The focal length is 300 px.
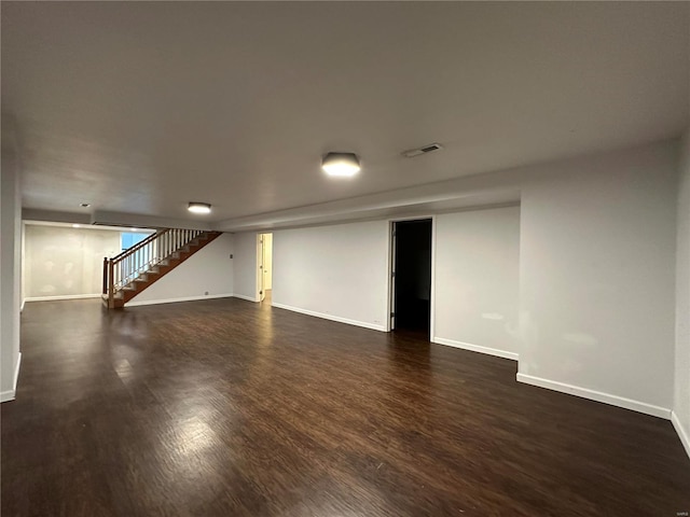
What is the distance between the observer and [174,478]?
6.12ft

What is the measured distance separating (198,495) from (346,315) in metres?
4.82

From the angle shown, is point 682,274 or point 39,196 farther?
point 39,196

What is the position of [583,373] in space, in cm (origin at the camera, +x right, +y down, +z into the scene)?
(245, 118, 303)

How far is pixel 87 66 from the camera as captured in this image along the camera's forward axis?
161 centimetres

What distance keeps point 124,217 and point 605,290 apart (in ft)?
29.8

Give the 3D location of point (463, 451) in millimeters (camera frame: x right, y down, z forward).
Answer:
(870, 1426, 2180)

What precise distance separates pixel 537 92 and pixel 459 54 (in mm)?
699

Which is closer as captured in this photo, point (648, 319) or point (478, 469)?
point (478, 469)

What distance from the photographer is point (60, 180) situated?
4.10m

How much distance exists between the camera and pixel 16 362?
3311 mm

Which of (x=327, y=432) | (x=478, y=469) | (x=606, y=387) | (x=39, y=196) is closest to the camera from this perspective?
(x=478, y=469)

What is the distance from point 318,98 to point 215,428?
2646mm

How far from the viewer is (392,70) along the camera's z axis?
5.33 ft

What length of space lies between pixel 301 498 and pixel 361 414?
3.44 feet

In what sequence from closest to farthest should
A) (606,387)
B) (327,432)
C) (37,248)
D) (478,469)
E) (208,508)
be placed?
(208,508)
(478,469)
(327,432)
(606,387)
(37,248)

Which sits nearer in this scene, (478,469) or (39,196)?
(478,469)

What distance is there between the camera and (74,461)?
201 cm

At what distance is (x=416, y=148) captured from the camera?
2.79 m

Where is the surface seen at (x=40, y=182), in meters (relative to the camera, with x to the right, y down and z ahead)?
(-4.37, -1.09, 4.24)

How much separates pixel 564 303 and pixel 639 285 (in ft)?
2.00

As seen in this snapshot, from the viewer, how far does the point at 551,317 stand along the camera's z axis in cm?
322

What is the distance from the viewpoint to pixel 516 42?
1408mm
